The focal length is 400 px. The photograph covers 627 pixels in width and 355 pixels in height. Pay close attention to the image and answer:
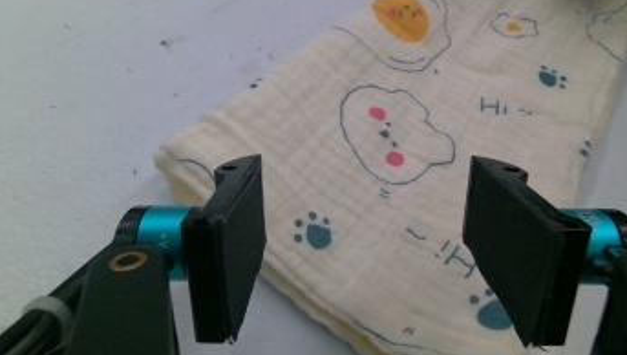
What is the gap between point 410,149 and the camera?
183mm

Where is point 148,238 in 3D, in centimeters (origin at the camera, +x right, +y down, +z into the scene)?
(-3.2, 1.2, 7.9)

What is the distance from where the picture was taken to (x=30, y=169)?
0.546 ft

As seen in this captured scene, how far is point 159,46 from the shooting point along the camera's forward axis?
219mm

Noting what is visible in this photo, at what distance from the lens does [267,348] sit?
5.09 inches

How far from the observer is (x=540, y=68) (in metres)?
0.226

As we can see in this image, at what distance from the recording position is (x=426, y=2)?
229 millimetres

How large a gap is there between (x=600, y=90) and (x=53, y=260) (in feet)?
0.912

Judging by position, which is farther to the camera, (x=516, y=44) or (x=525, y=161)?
(x=516, y=44)

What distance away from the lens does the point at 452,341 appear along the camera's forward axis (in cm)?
13.3

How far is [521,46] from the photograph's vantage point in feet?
0.771

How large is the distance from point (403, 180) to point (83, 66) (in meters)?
0.172

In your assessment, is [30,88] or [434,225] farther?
[30,88]

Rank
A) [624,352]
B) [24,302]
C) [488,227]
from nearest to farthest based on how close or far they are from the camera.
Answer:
[624,352], [488,227], [24,302]

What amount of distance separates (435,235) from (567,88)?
0.441 ft

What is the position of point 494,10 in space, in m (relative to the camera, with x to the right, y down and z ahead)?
(0.116, -0.107, 0.246)

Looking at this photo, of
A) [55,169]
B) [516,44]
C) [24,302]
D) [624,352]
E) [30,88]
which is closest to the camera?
[624,352]

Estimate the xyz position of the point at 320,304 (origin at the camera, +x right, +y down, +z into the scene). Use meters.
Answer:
(0.003, 0.042, 0.134)

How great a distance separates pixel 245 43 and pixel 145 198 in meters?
0.111

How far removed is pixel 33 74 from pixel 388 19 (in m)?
0.186

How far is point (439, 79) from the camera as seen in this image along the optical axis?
21.0 centimetres

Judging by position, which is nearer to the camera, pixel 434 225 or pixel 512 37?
pixel 434 225
